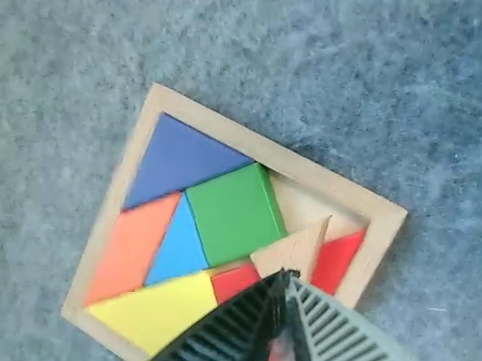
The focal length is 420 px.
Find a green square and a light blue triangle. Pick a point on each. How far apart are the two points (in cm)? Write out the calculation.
Green square: at (238, 216), depth ~ 17.2 cm
Light blue triangle: at (180, 256), depth ~ 18.2 cm
Difference across the image ~ 3.1 cm
Depth difference = 18.2 - 17.2 = 1.0 cm
Straight-line distance = sqrt(difference across the image**2 + depth difference**2) = sqrt(3.1**2 + 1.0**2) = 3.3 cm
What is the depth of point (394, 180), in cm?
16.2
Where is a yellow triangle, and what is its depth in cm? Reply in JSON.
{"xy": [153, 314], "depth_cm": 18.9}
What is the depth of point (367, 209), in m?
0.160
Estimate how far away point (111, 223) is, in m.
0.192
